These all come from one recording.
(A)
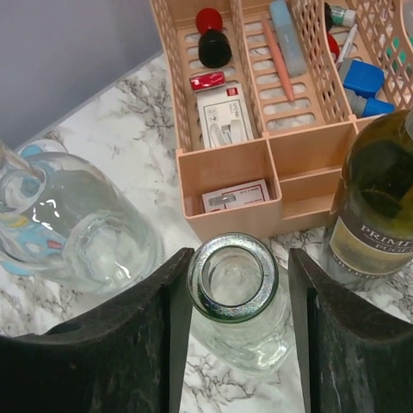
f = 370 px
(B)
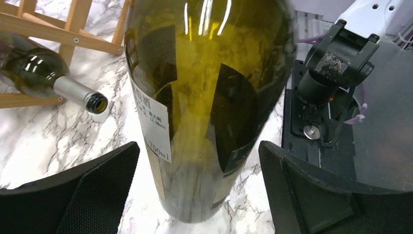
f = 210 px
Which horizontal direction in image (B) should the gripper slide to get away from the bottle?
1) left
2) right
2
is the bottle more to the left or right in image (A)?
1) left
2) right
1
